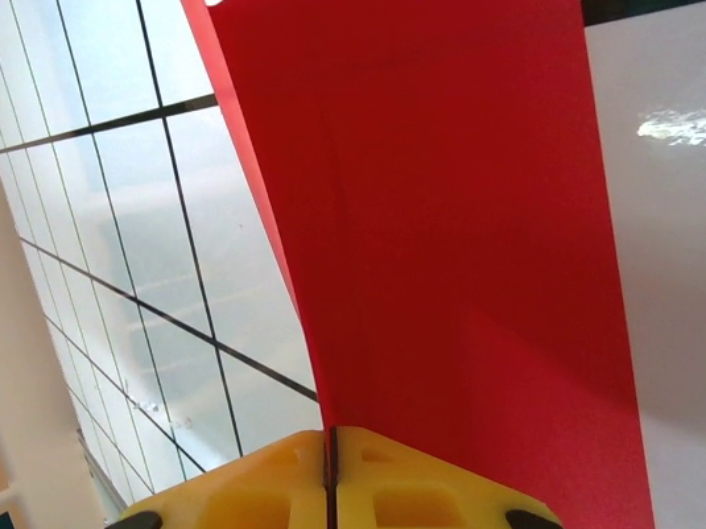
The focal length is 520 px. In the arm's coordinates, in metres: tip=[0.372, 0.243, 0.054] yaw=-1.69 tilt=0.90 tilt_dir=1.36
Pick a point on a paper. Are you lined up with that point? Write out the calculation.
Paper: at (453, 206)
Where the gripper would land, going straight down: (463, 378)
Error right in the picture ≈ -0.005 m
Error up in the picture ≈ 0.039 m
Picture right, in the arm's axes = (cos(yaw), sin(yaw)) = (cos(-1.69), sin(-1.69)) = (-0.119, -0.993)
Picture up, in the arm's axes = (-sin(yaw), cos(yaw)) = (0.993, -0.119)
Move = error right × picture right + error up × picture up = -0.005 × (-0.119, -0.993) + 0.039 × (0.993, -0.119) = (0.039, 0.000) m
Target = tip + move = (0.372, 0.243) + (0.039, 0.000) = (0.411, 0.243) m
Distance to move = √(0.039² + 0.000²) = 0.039 m
Lined up (within 0.02 m)? 0.039 ≥ 0.02, so no
